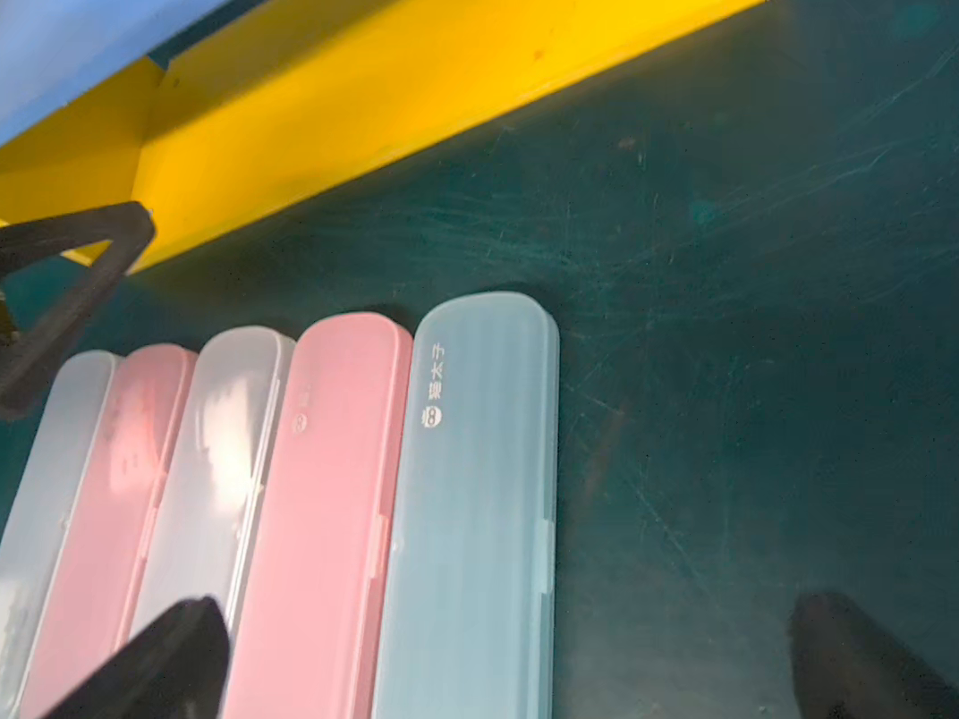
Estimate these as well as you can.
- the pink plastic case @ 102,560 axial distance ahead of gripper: 194 mm
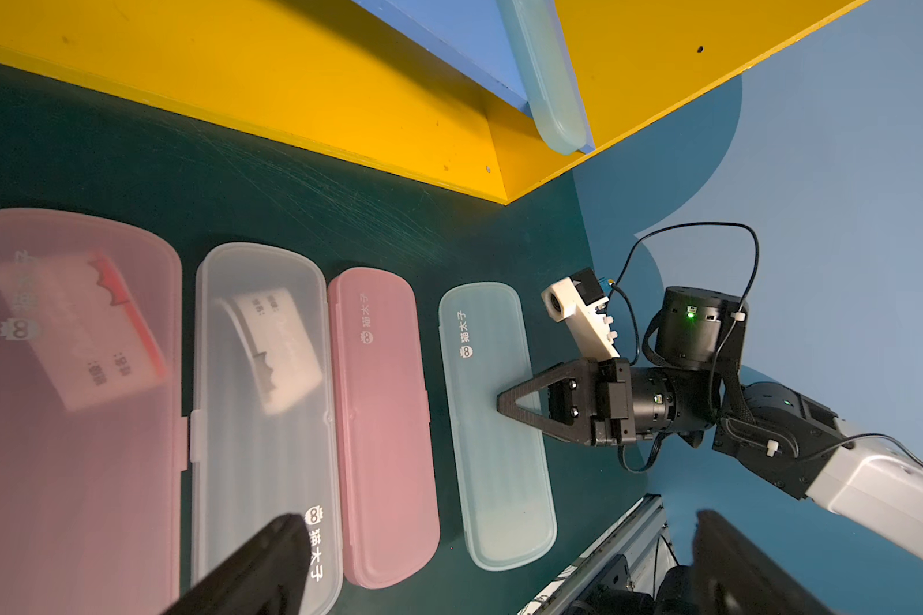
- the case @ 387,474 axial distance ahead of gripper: 138 mm
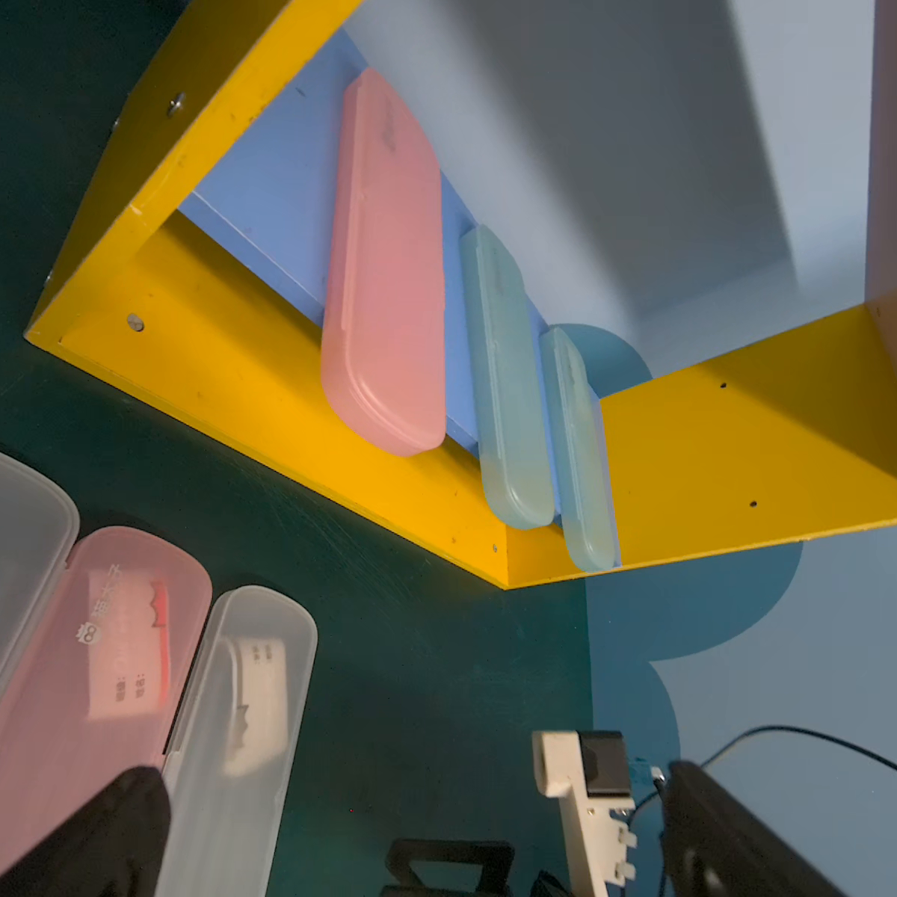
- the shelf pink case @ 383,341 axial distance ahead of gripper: 168 mm
